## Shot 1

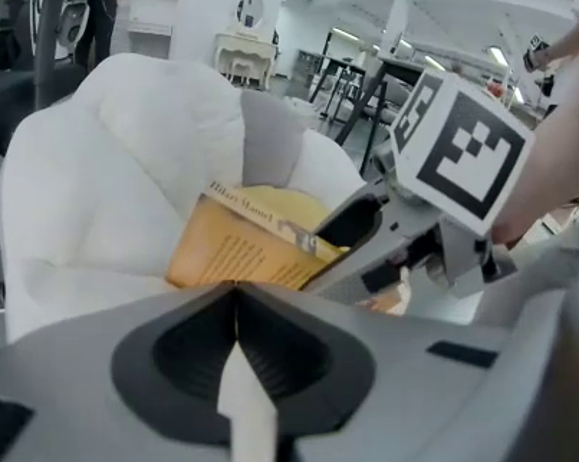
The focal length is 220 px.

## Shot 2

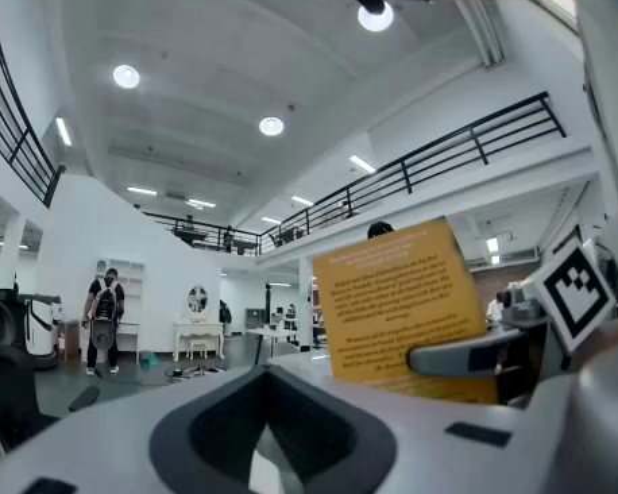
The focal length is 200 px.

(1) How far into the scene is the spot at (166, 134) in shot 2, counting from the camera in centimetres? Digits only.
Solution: 462.1
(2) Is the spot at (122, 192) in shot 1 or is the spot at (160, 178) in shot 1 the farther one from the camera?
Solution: spot at (160, 178) in shot 1
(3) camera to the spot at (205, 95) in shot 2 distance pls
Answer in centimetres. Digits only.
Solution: 387.9
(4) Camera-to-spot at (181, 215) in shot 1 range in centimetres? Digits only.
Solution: 41.0
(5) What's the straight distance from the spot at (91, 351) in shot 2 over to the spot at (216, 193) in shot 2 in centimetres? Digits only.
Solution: 701.7
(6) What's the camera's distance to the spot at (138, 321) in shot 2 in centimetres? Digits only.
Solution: 281.6
